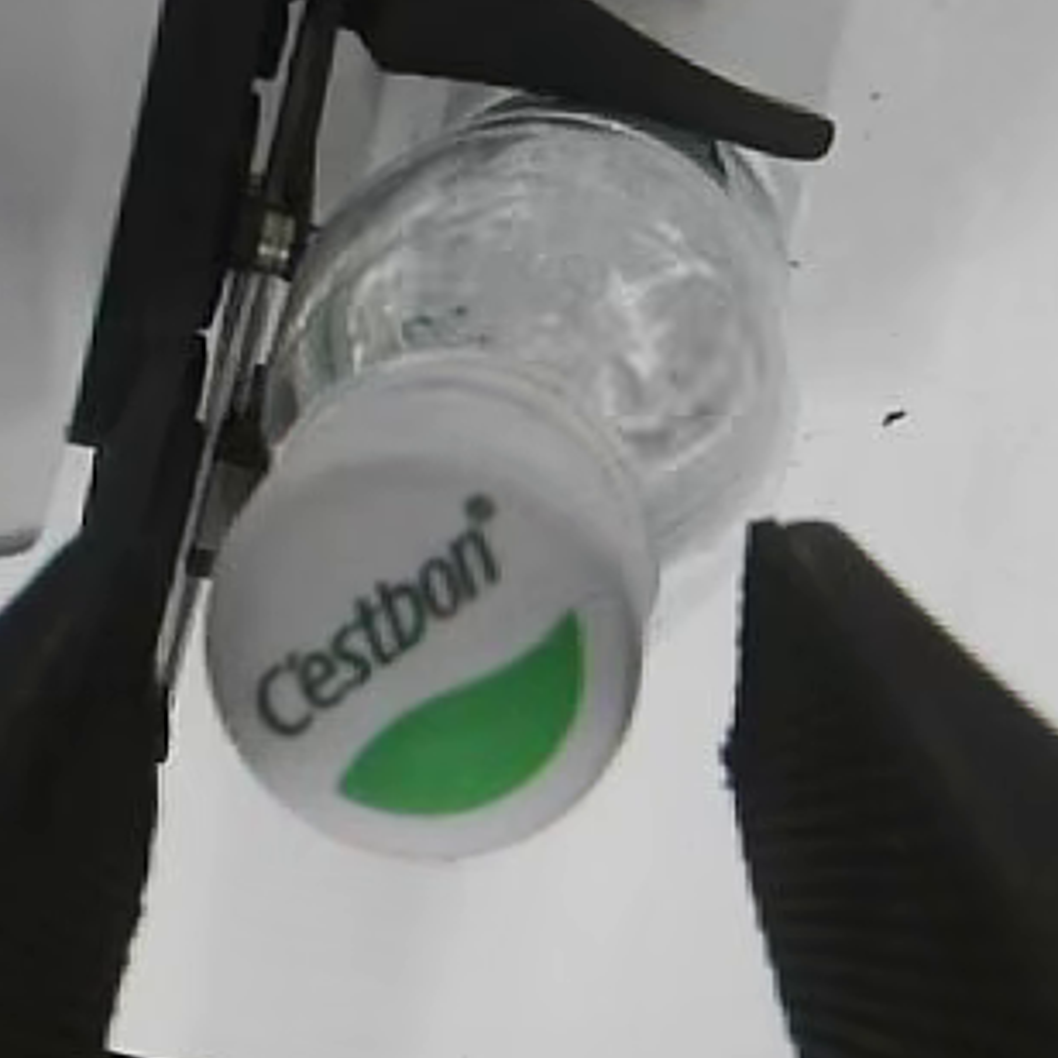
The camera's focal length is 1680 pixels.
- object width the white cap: 30 millimetres
